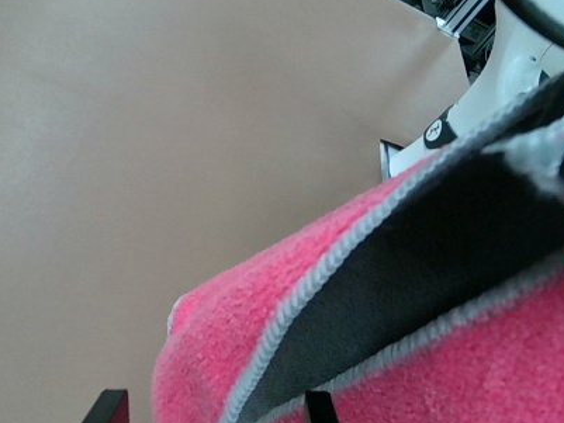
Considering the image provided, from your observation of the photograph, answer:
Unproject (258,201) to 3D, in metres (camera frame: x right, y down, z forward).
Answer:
(-0.036, -0.014, 0.793)

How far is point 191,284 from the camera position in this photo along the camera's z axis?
661 mm

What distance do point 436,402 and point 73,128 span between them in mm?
678

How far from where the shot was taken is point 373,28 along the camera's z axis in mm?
1300

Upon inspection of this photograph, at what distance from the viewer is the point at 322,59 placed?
3.641 ft

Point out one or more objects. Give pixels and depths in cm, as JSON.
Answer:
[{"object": "towel", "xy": [429, 360], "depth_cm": 14.0}]

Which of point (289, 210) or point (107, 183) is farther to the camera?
point (289, 210)

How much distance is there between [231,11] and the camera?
41.75 inches

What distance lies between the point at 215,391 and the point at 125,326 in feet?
1.565

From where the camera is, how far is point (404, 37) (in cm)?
134.4

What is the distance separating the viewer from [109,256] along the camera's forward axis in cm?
63.1

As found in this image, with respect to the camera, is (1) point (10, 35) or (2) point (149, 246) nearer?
(2) point (149, 246)

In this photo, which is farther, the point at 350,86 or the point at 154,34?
the point at 350,86

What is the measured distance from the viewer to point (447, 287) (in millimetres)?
140

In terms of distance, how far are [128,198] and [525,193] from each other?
624 millimetres

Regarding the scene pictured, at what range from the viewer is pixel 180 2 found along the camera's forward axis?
3.284 ft

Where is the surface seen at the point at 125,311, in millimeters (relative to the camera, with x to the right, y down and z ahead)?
(-175, 112, 600)
